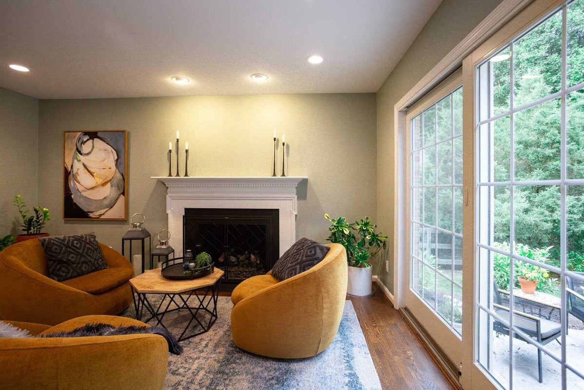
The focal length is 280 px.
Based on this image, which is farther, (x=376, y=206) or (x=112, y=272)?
(x=376, y=206)

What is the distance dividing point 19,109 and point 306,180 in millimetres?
3768

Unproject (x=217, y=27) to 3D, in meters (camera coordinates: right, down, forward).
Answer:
(-0.55, -1.25, 2.06)

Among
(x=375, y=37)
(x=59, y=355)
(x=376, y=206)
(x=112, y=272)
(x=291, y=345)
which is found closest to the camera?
(x=59, y=355)

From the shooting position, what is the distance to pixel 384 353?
6.48ft

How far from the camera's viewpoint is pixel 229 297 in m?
3.05

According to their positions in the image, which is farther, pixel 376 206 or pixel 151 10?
pixel 376 206

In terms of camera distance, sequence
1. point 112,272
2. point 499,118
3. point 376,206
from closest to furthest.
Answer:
point 499,118, point 112,272, point 376,206

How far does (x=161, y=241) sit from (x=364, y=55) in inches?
110

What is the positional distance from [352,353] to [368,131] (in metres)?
2.51

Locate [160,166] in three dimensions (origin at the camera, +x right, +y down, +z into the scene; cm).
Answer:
(-174, -37, 364)

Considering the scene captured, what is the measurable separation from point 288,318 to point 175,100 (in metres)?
3.14

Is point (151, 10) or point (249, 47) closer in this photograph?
point (151, 10)

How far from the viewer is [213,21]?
199 cm

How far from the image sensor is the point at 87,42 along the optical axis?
2.29m

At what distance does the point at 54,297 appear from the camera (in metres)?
2.08

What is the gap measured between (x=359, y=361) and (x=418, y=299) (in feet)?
2.77

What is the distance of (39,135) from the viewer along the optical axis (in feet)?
12.3

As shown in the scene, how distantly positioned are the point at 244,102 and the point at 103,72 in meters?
1.51

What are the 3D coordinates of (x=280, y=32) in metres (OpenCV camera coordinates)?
(-0.09, -1.25, 2.13)

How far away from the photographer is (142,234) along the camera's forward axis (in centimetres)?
316

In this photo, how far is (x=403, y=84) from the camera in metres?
2.52

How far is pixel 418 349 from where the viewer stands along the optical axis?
201cm
